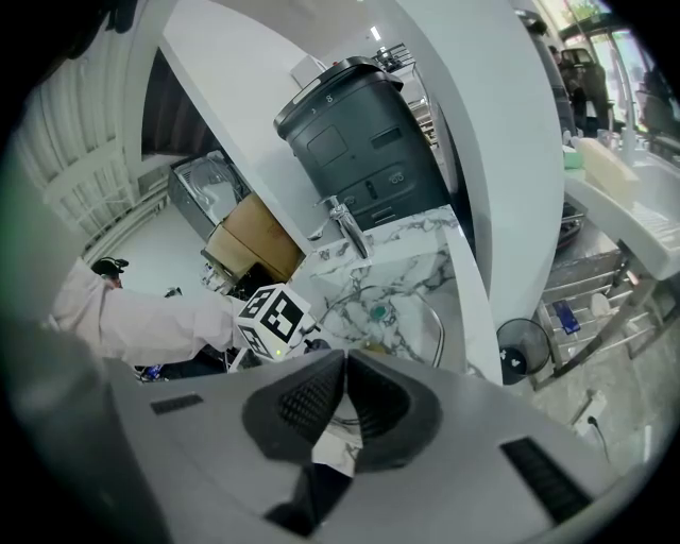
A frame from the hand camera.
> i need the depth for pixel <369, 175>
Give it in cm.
around 60.3 cm
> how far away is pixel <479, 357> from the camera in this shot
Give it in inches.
around 4.2 in
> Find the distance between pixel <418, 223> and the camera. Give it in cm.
around 35.0 cm
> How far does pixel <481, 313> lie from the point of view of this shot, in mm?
around 132 mm
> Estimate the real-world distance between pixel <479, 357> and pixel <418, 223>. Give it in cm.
around 31.0 cm
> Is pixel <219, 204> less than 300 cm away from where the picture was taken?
yes
